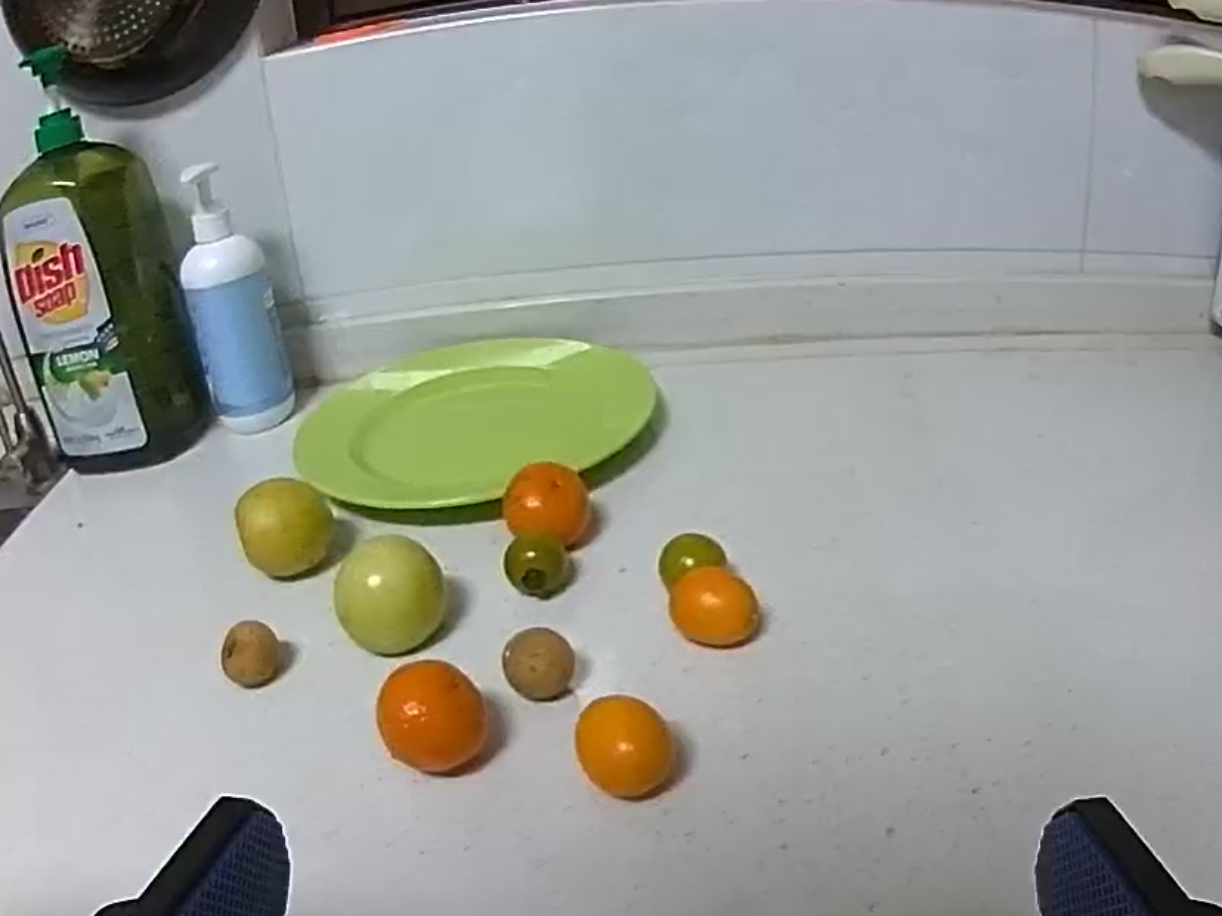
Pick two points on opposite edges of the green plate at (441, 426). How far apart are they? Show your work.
Physical size ≈ 21.9 cm
Opposite edges: (294, 458), (655, 386)
Size in pixels = √((655 - 294)² + (458 - 386)²) = 368 px
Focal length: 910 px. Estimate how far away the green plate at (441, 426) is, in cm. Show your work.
Distance = focal length · physical size / size in pixels = 910 · 21.9 / 368 = 54.2 cm
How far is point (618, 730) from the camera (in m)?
0.298
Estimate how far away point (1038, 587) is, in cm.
38.9
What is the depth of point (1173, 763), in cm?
29.3
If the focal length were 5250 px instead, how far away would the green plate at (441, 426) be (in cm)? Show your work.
Distance = focal length · physical size / size in pixels = 5250 · 21.9 / 368 = 312.4 cm
